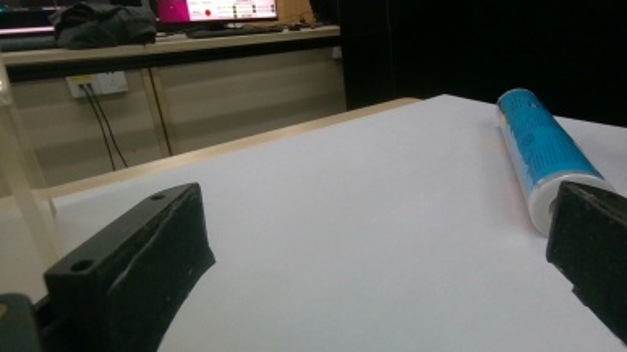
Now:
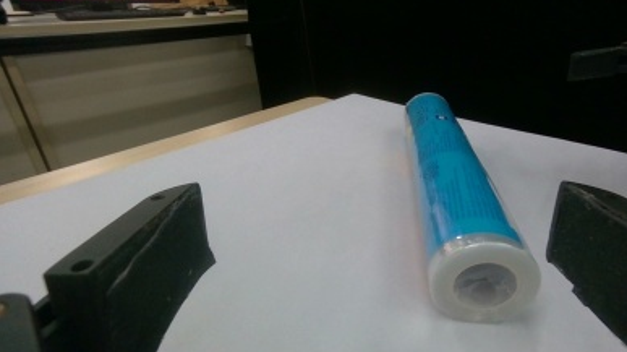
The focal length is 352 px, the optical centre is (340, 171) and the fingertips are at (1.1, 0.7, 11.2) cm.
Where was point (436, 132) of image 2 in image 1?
[530, 115]
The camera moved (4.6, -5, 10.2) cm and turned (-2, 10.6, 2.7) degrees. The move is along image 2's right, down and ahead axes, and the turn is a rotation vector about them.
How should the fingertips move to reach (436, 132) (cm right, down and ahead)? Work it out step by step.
Same point in image 1: (530, 115)
Lens distortion: small
Corrected for the turn = (530, 115) rotated by (2, -10.6, -2.7) degrees = (451, 100)
Disparity in y = 100 - 132 = -32 px
Pixels from centre = 100 - 171 = -71 px
Depth = (focal length * move down - pixels from centre * move ahead) / disparity = (352 * (-5) - (-71) * 10.2) / (-32) = (-1760 - (-724.2)) / (-32) = -1035.8 / (-32) = 32.4 cm
Right of the camera = (x - centre x) * depth / focal length = (436 - 340) * 32.4 / 352 = 8.8 cm
Down from the camera = (y - centre y) * depth / focal length = (132 - 171) * 32.4 / 352 = -3.6 cm
Offset = (right, down, depth) - fingertips = (8.8, -3.6, 32.4) - (1.1, 0.7, 11.2) = (7.7, -4.3, 21.2) cm
If I closed now, would that point be between the fingertips? no
